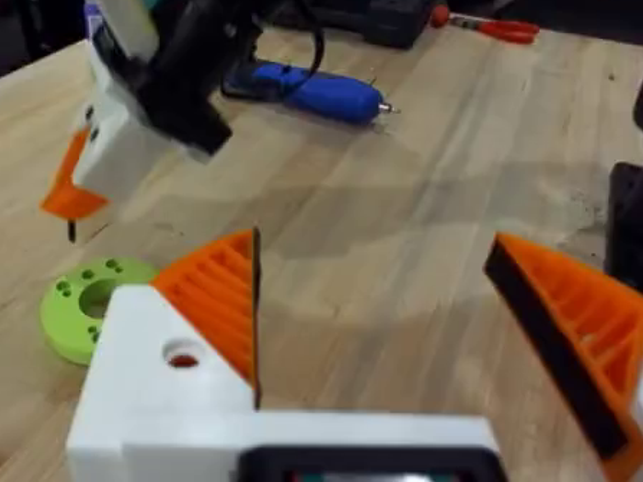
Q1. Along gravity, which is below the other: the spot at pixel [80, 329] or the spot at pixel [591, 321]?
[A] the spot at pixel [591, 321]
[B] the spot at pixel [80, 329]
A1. [B] the spot at pixel [80, 329]

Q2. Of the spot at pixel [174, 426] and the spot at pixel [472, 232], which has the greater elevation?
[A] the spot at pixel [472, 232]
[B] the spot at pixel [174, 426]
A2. [B] the spot at pixel [174, 426]

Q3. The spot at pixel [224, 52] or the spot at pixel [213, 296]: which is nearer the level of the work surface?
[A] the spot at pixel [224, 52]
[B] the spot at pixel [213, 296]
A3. [A] the spot at pixel [224, 52]

